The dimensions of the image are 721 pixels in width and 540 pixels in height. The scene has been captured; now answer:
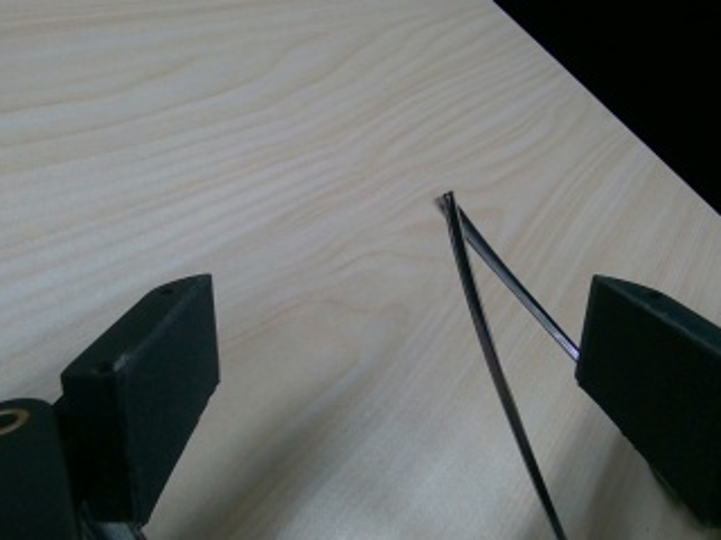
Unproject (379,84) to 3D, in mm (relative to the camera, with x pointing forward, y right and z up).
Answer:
(264, 10, 101)

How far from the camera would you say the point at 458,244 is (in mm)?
221

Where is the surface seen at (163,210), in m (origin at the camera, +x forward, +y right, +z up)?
(0.164, -0.067, 0.020)

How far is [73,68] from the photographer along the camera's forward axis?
17.8cm

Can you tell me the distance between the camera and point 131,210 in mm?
159

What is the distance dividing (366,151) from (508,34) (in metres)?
0.233

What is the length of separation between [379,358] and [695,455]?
108 millimetres

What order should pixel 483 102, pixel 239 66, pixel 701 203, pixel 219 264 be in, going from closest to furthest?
pixel 219 264 → pixel 239 66 → pixel 483 102 → pixel 701 203

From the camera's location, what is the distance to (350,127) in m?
0.233

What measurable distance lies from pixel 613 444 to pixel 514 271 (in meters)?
0.083

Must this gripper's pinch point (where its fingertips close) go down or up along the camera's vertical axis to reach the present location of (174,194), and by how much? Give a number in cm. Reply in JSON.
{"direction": "up", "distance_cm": 3.3}

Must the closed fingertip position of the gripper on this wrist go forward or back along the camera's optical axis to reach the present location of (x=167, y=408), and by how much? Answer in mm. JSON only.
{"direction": "back", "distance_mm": 36}

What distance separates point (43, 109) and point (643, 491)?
0.263m

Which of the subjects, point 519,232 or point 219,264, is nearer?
point 219,264

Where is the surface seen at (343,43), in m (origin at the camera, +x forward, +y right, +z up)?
(0.270, -0.010, 0.126)

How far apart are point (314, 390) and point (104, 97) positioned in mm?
132

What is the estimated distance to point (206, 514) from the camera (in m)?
0.123

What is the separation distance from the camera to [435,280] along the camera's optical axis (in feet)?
0.667

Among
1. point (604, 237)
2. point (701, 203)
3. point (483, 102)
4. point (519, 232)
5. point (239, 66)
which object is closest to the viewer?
point (239, 66)

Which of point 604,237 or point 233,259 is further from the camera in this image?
point 604,237

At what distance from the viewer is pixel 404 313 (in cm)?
18.7

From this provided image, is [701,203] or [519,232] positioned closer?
[519,232]

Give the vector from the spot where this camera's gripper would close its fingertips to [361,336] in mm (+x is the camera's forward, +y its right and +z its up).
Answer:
(60, -9, -17)

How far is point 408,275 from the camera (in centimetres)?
19.8

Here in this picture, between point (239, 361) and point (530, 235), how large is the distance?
0.167 m

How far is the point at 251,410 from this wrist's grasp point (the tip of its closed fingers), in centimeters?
6.1

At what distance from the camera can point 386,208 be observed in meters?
0.213
